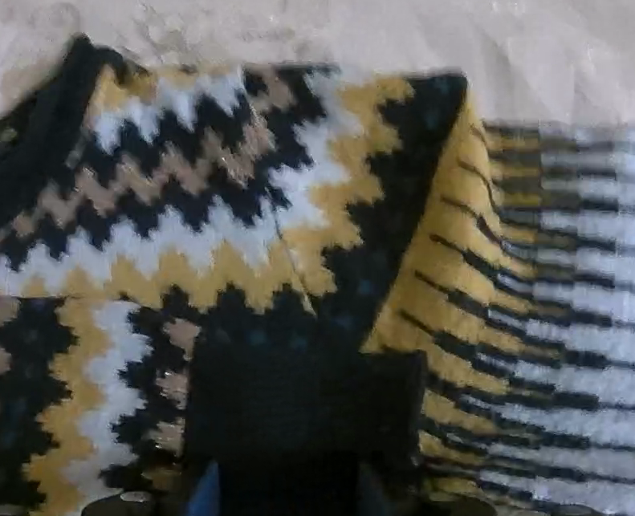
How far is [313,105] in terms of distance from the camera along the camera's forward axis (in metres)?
0.160

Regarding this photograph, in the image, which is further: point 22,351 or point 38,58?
point 38,58

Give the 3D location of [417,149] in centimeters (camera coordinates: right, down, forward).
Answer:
(2.6, -2.8, 15.2)

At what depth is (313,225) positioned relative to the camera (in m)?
0.149

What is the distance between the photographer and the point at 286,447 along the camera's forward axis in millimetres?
131

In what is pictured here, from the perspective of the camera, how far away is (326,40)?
170mm

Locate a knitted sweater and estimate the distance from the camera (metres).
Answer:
(200, 225), 0.153 metres

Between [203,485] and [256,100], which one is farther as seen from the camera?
[256,100]

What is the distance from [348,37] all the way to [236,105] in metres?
0.039

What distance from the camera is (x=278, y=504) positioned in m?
0.127

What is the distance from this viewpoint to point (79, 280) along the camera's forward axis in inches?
5.93

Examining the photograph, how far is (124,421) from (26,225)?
68 mm

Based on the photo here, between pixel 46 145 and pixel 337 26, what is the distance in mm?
94

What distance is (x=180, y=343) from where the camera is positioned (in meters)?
0.141

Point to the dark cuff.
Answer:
(304, 401)

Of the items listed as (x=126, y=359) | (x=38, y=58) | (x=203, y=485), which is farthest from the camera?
(x=38, y=58)

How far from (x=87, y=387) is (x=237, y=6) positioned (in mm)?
128

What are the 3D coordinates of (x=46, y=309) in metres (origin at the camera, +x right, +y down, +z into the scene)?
(-0.073, 0.012, 0.148)

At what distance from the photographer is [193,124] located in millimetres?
163
